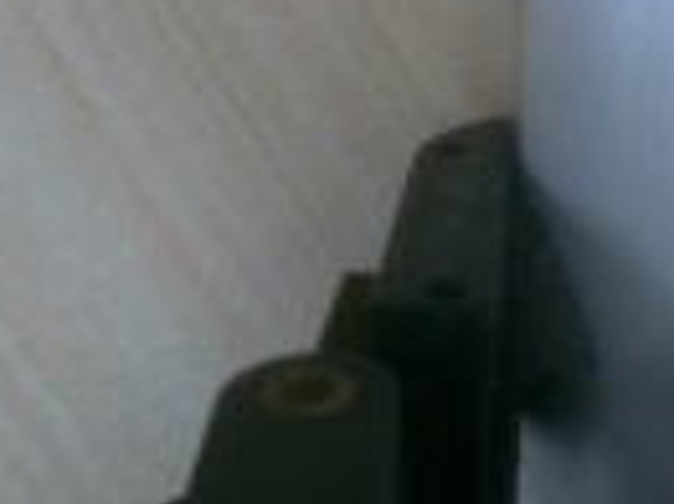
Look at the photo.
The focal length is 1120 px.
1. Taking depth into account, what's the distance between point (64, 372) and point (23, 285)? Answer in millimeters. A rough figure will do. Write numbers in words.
ten millimetres
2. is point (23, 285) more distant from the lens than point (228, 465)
yes
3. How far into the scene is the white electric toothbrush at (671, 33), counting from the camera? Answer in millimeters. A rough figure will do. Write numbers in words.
seventy-eight millimetres
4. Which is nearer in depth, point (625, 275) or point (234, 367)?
point (625, 275)
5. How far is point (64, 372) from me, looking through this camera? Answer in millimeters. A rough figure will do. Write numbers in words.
one hundred twenty-seven millimetres
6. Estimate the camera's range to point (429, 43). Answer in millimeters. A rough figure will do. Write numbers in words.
one hundred nine millimetres
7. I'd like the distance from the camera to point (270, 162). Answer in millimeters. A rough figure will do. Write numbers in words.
one hundred sixteen millimetres
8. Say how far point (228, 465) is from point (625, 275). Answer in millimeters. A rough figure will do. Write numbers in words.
thirty-four millimetres
